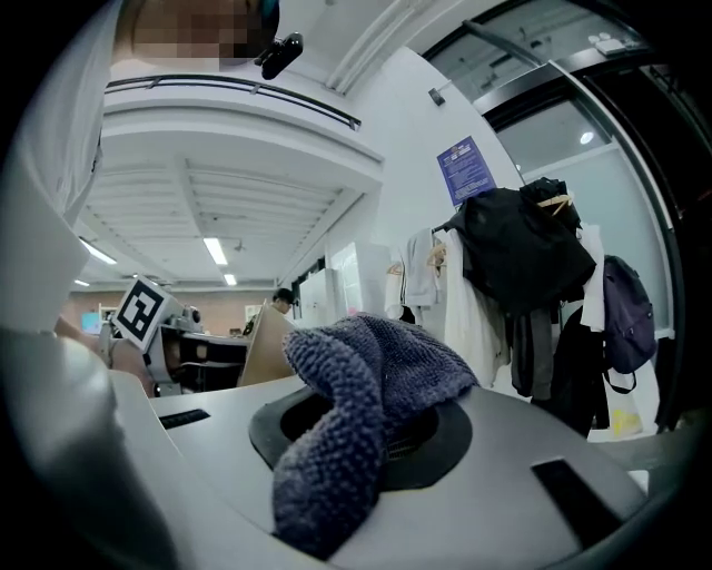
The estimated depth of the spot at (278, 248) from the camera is 3.26m.
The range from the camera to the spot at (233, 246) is 2.14m.
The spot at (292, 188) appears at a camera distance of 1.76m.
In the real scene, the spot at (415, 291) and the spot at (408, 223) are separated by 0.67m, point to point.
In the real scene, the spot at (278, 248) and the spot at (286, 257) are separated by 0.54m, point to point.
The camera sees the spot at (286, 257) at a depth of 3.79m.
